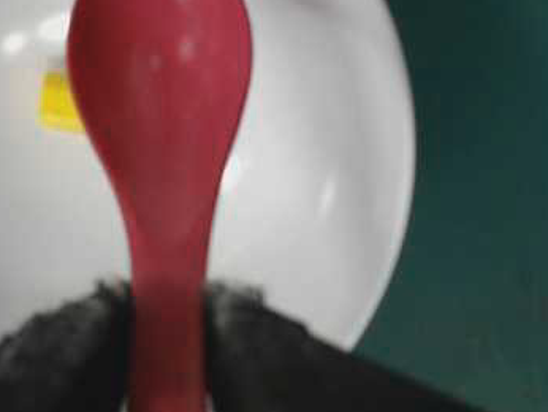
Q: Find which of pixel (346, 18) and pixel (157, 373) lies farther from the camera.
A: pixel (346, 18)
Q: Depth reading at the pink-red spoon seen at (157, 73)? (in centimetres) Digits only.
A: 17.5
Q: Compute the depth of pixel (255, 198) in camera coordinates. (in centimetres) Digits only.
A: 27.8
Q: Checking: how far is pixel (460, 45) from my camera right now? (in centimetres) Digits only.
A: 28.6
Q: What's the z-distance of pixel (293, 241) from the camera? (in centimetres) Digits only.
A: 26.5
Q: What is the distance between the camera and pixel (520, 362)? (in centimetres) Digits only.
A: 29.3
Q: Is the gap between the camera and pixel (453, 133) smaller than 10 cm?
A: no
